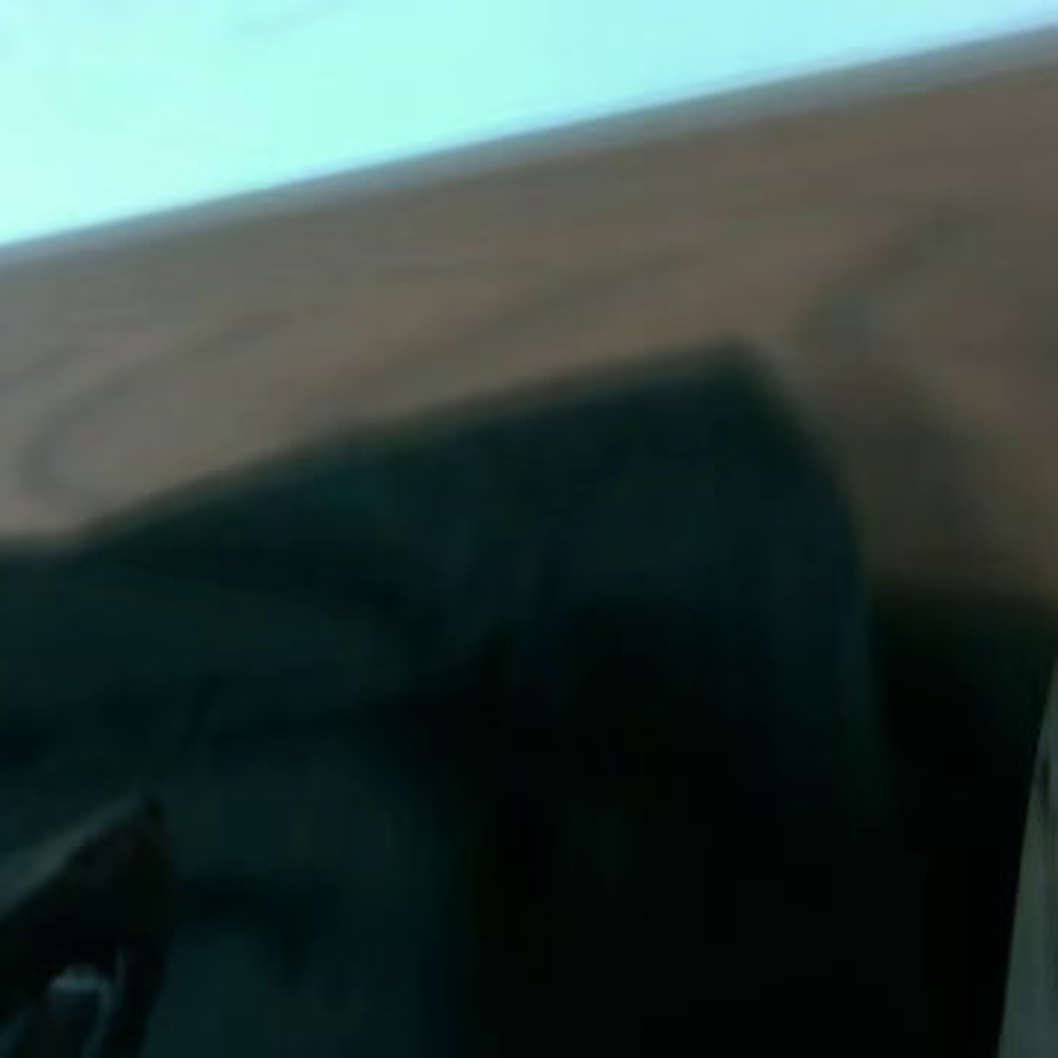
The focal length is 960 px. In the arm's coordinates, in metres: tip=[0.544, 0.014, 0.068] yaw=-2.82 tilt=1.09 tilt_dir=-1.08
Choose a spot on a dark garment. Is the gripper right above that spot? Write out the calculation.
Dark garment: pixel (462, 662)
Where the gripper would land: (776, 1004)
Gap right in the picture: about -0.063 m
Gap up in the picture: about 0.068 m
Picture right, in the arm's axes = (cos(yaw), sin(yaw)) = (cos(-2.82), sin(-2.82)) = (-0.949, -0.316)
Picture up, in the arm's axes = (-sin(yaw), cos(yaw)) = (0.316, -0.949)
Move = gap right * picture right + gap up * picture up = -0.063 * (-0.949, -0.316) + 0.068 * (0.316, -0.949) = (0.081, -0.045) m
New position = tip + move = (0.544, 0.014) + (0.081, -0.045) = (0.625, -0.031) m
Distance to move = sqrt(0.081^2 + (-0.045)^2) = 0.093 m
Lined up (within 0.02 m)? 0.093 >= 0.02, so no
